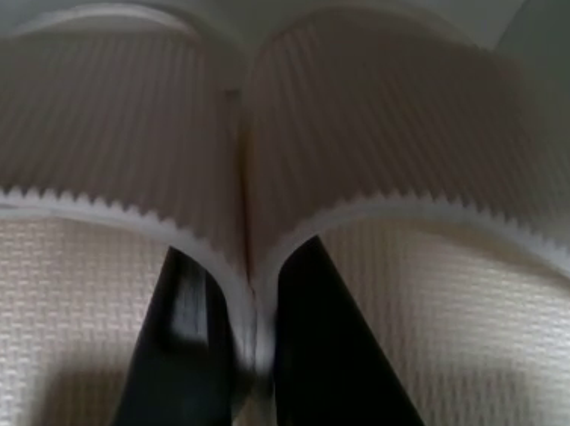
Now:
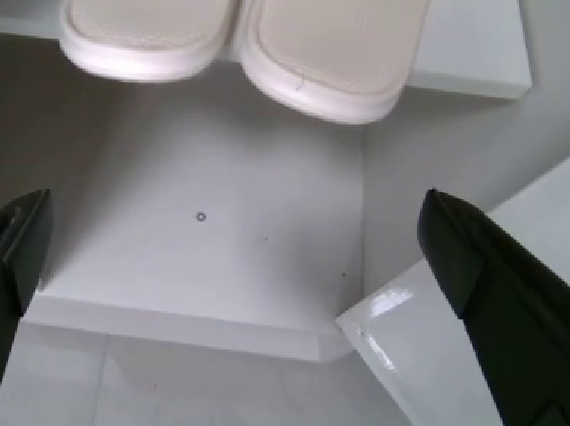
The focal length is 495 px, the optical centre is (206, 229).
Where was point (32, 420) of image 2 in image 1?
out of view
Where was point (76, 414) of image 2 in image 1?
out of view
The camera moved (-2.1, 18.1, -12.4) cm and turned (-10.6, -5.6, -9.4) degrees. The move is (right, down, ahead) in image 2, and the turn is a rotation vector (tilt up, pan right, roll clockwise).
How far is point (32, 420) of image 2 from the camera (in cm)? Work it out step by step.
Match in image 1: out of view, so can't triangulate
Depth ≈ 48.2 cm
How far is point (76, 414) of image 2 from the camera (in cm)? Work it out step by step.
Match in image 1: out of view, so can't triangulate
Depth ≈ 48.1 cm
